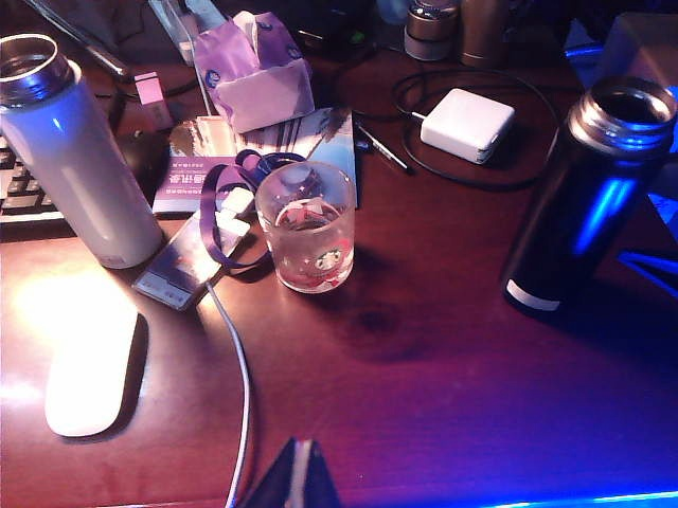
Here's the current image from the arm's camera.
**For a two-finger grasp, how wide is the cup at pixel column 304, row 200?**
approximately 2.8 inches

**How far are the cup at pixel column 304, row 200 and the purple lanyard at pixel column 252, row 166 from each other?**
approximately 5.5 inches

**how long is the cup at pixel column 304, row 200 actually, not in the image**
approximately 4.4 inches

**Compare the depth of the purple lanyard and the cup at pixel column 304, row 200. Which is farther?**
the purple lanyard

